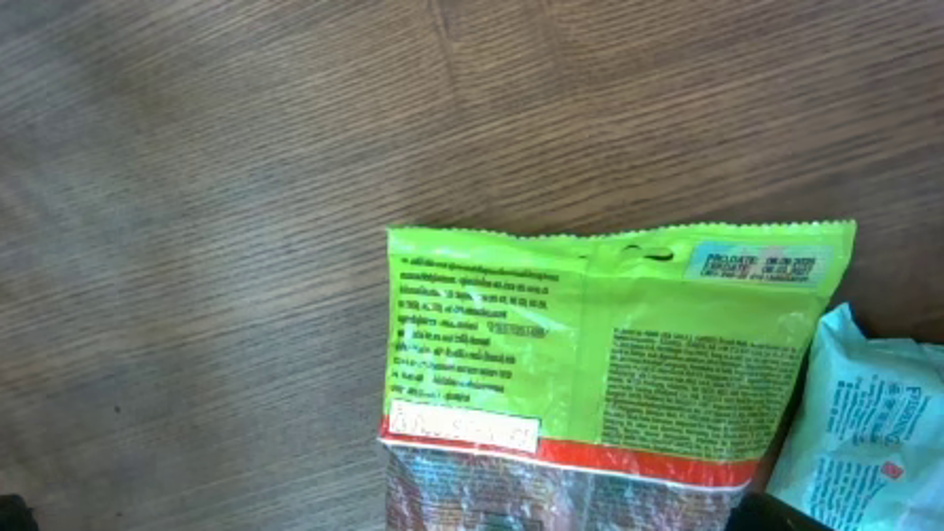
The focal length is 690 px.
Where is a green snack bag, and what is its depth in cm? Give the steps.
Position in the image: (597, 434)
Endpoints: (379, 423), (767, 450)
Size in the image = sqrt((767 - 379)^2 + (450 - 423)^2) = 389 px
Actual size ≈ 12.5 cm
Distance from the camera = focal length * actual size / size in the image = 690 * 12.5 / 389 = 22.2 cm
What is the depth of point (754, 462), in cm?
21.7
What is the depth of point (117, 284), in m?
0.271
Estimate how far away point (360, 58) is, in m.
0.247
